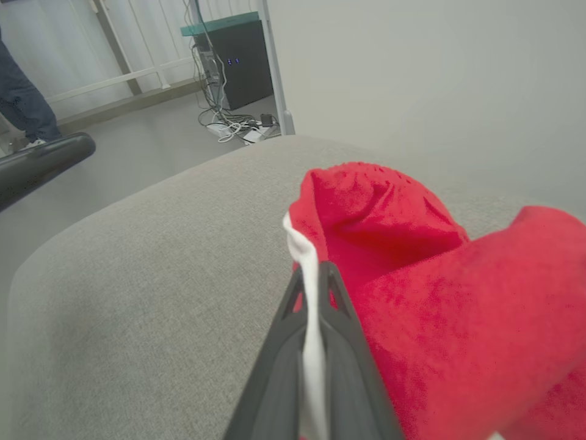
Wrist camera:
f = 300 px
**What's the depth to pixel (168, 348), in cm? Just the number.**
21.8

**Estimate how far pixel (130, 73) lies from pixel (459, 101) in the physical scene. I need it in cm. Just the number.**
278.1

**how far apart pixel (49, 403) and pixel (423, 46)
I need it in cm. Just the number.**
76.3

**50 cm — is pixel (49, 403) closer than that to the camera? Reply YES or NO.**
YES

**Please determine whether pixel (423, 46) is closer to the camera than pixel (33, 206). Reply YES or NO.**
YES

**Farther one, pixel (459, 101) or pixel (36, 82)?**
pixel (36, 82)

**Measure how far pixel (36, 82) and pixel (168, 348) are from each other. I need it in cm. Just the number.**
303.7

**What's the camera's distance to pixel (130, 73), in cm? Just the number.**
261.5

